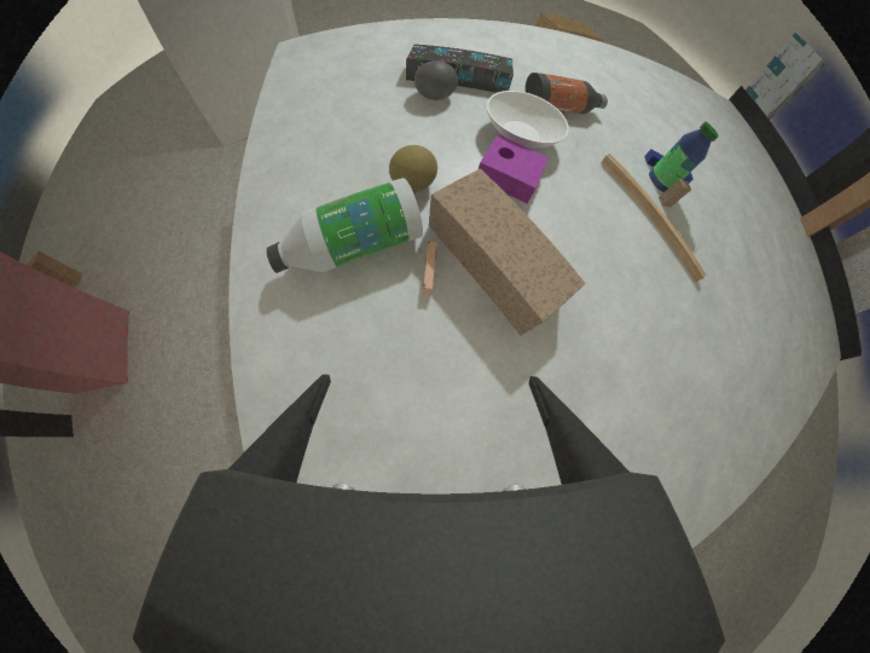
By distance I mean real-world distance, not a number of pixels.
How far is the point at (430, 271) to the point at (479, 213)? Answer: 3.0 inches
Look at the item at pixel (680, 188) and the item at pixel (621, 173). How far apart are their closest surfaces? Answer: 1.6 inches
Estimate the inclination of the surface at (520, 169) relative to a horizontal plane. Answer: 0 degrees
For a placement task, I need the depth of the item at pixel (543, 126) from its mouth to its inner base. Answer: 1.5 inches
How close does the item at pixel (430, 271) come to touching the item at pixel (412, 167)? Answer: 2.6 inches
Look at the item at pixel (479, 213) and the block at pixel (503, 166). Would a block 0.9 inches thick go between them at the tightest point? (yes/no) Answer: yes
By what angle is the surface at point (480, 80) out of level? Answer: 90 degrees
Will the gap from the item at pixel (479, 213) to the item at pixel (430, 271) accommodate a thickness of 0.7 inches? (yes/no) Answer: no
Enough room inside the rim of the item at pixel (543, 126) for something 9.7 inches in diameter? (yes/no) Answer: no
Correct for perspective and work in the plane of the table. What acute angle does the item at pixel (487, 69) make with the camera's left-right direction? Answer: 8 degrees
